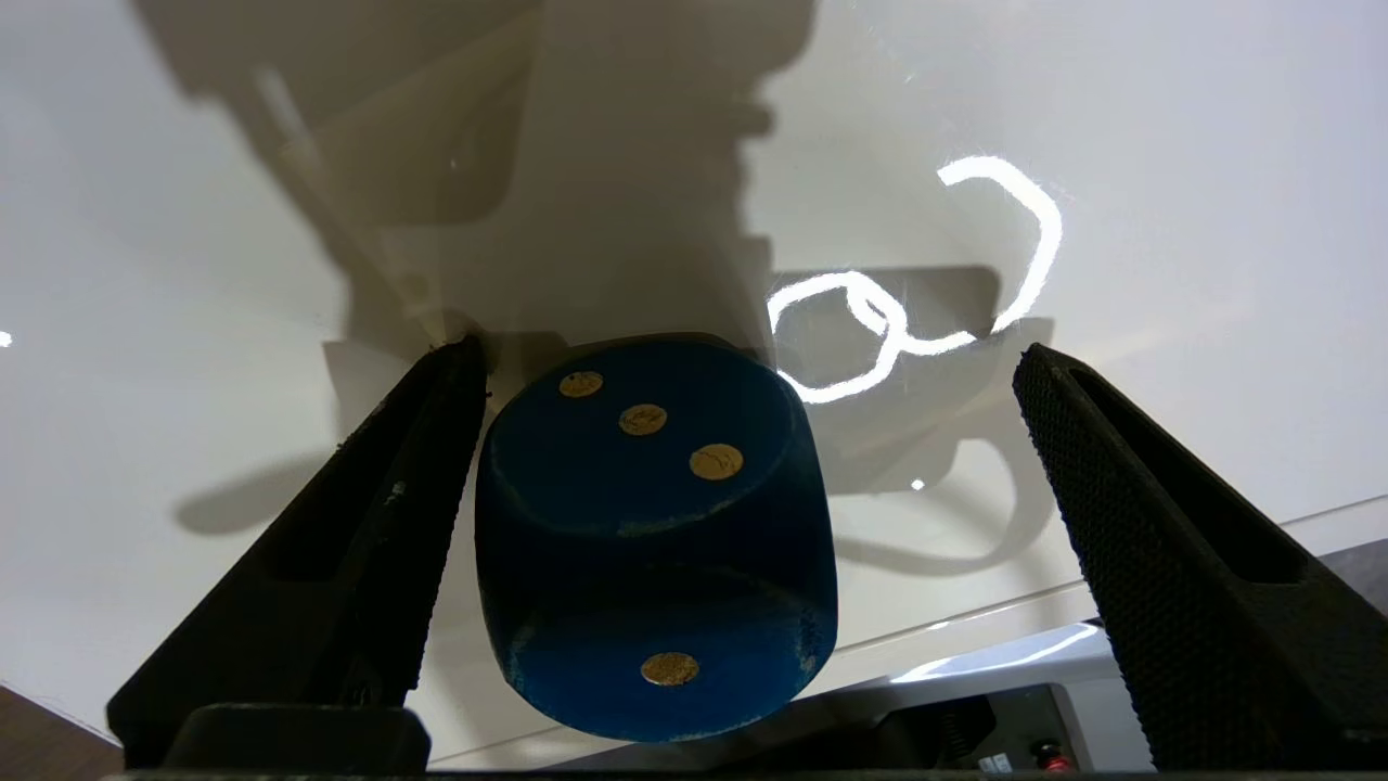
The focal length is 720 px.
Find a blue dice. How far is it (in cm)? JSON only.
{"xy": [657, 584], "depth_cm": 9.5}
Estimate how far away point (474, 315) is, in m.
0.129
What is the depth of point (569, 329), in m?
0.132
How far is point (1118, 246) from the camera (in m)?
0.126
